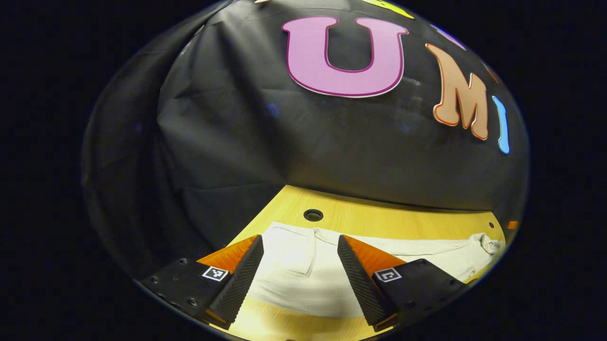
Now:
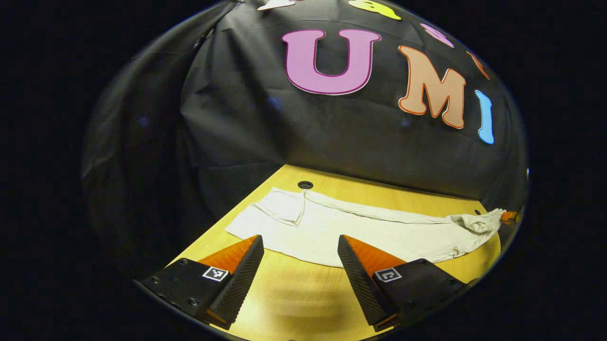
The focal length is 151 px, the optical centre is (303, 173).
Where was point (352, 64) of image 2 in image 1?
[378, 58]
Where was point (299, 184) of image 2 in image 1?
[306, 214]
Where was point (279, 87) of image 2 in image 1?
[277, 87]
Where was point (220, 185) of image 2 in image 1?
[209, 209]
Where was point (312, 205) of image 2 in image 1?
[325, 246]
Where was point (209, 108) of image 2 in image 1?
[190, 116]
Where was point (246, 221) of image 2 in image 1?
hidden
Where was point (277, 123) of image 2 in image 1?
[276, 135]
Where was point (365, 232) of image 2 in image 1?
hidden
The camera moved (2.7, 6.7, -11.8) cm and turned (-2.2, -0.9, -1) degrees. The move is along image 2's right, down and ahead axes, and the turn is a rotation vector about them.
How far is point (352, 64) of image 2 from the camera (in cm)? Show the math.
In image 1: (378, 58)
Lens distortion: too large to triangulate
Depth ≈ 31.6 cm
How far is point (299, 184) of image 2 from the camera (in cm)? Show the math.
In image 1: (306, 214)
Lens distortion: too large to triangulate
Depth ≈ 51.6 cm
